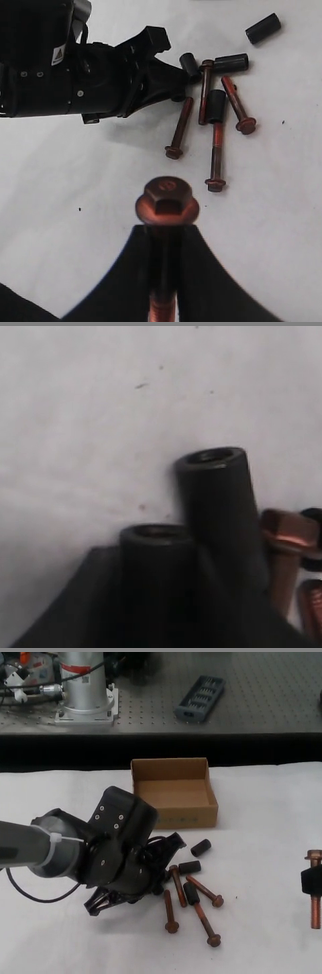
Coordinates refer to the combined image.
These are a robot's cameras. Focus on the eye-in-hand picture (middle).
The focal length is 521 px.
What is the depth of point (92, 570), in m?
0.10
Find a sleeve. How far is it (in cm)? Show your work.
Pixel: (155, 614)
Edges: (122, 607), (193, 607)
Apparent span = 193 − 122 = 71 px
True span ≈ 1.4 cm
Depth = focal length × true span / apparent span = 521 × 1.4 / 71 = 10.3 cm
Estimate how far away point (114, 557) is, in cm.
10.9
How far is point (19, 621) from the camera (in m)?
0.11
